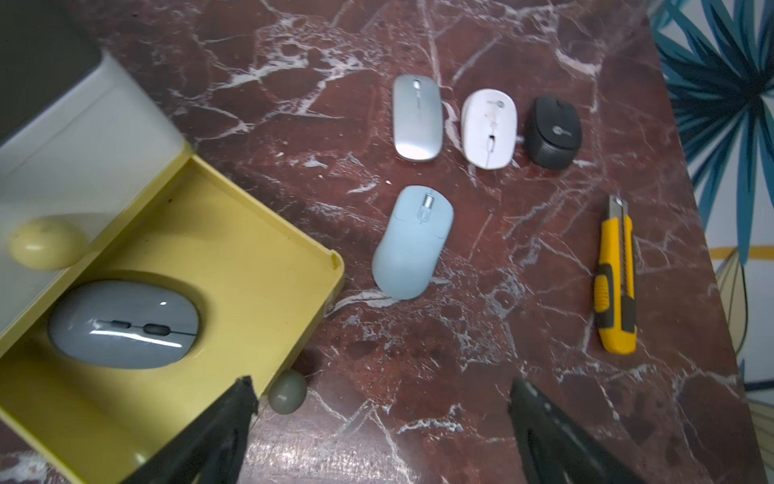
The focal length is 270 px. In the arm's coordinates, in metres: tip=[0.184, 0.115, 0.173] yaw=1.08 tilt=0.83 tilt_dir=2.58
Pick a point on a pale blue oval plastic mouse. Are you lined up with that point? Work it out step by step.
Pale blue oval plastic mouse: at (406, 254)
Spot straight below the gripper: (368, 367)
Gap right in the image ~ 0.032 m
Gap up in the image ~ 0.089 m
Image right, in the arm's axes = (cos(yaw), sin(yaw)) = (cos(1.08), sin(1.08)) = (0.471, 0.882)
Image up, in the arm's axes = (-sin(yaw), cos(yaw)) = (-0.882, 0.471)
Move = gap right * image right + gap up * image up = 0.032 * (0.471, 0.882) + 0.089 * (-0.882, 0.471) = (-0.063, 0.070) m
New position = tip + move = (0.184, 0.115) + (-0.063, 0.070) = (0.121, 0.185) m
Distance to move = sqrt((-0.063)**2 + 0.070**2) = 0.094 m
Lined up (within 0.02 m)? 0.094 >= 0.02, so no
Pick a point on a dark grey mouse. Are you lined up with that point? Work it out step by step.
Dark grey mouse: at (117, 323)
Spot straight below the gripper: (368, 367)
Gap right in the image ~ -0.195 m
Gap up in the image ~ 0.030 m
Image right, in the arm's axes = (cos(yaw), sin(yaw)) = (cos(1.08), sin(1.08)) = (0.471, 0.882)
Image up, in the arm's axes = (-sin(yaw), cos(yaw)) = (-0.882, 0.471)
Move = gap right * image right + gap up * image up = -0.195 * (0.471, 0.882) + 0.030 * (-0.882, 0.471) = (-0.118, -0.158) m
New position = tip + move = (0.184, 0.115) + (-0.118, -0.158) = (0.066, -0.043) m
Distance to move = sqrt((-0.118)**2 + (-0.158)**2) = 0.197 m
Lined up (within 0.02 m)? 0.197 >= 0.02, so no
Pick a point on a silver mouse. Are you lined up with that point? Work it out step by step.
Silver mouse: at (417, 109)
Spot straight below the gripper: (368, 367)
Gap right in the image ~ 0.048 m
Gap up in the image ~ 0.248 m
Image right, in the arm's axes = (cos(yaw), sin(yaw)) = (cos(1.08), sin(1.08)) = (0.471, 0.882)
Image up, in the arm's axes = (-sin(yaw), cos(yaw)) = (-0.882, 0.471)
Move = gap right * image right + gap up * image up = 0.048 * (0.471, 0.882) + 0.248 * (-0.882, 0.471) = (-0.196, 0.159) m
New position = tip + move = (0.184, 0.115) + (-0.196, 0.159) = (-0.012, 0.274) m
Distance to move = sqrt((-0.196)**2 + 0.159**2) = 0.252 m
Lined up (within 0.02 m)? 0.252 >= 0.02, so no
